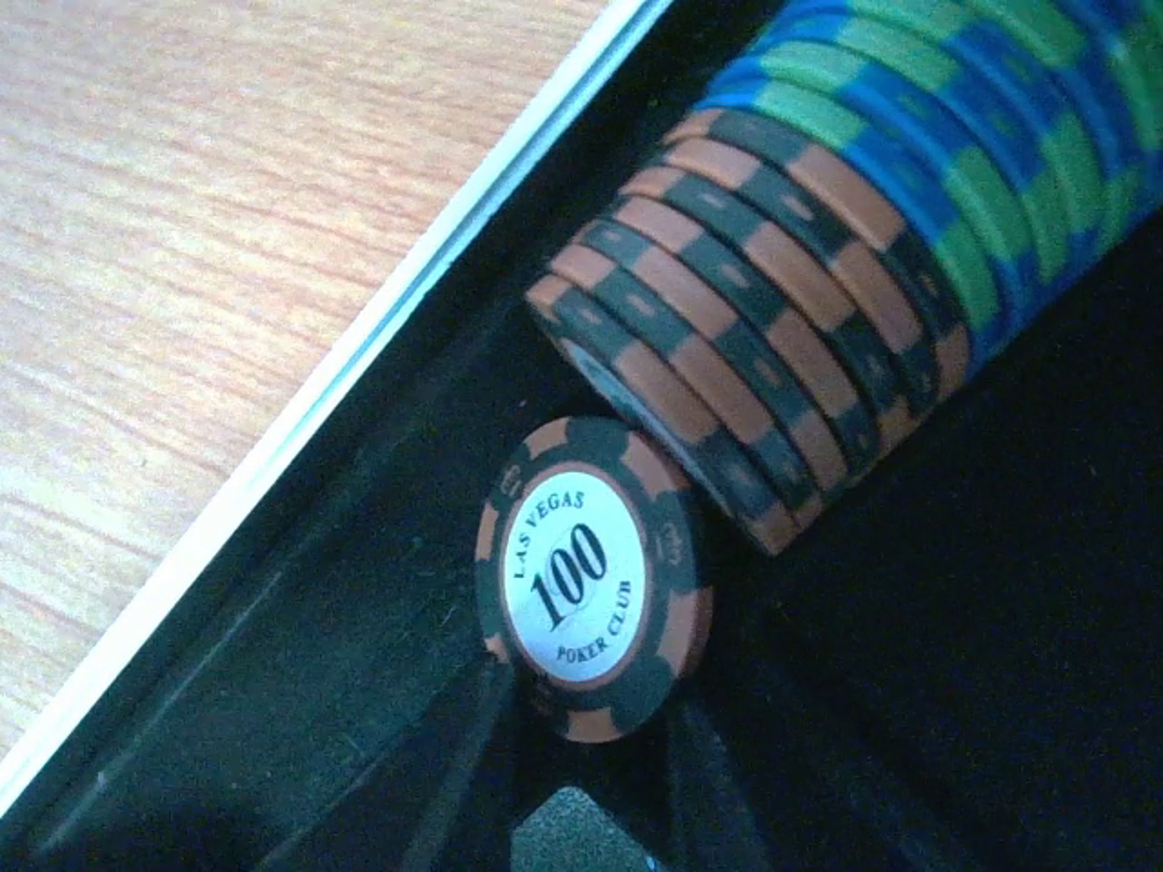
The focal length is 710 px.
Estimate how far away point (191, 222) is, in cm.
12.5
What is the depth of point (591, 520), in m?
0.082
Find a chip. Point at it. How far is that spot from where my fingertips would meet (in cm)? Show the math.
Where the fingertips would meet: at (590, 687), depth ≈ 9.5 cm
Chip: at (595, 598), depth ≈ 8.1 cm
Ahead = object depth − fingertip depth = 8.1 − 9.5 = -1.4 cm
Right of the fingertips ≈ 0.0 cm
Down from the fingertips ≈ -1.5 cm
Distance = √(ahead² + right² + down²) = √((-1.4)² + 0.0² + (-1.5)²) = 2.1 cm
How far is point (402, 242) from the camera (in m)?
0.114
